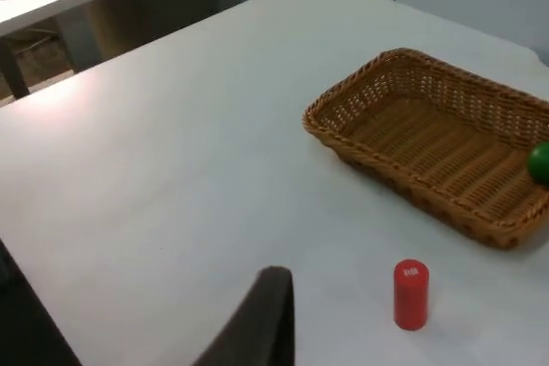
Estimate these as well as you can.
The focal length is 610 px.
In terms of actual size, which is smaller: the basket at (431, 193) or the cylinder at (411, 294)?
The cylinder.
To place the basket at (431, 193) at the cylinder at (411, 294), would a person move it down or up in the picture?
Down.
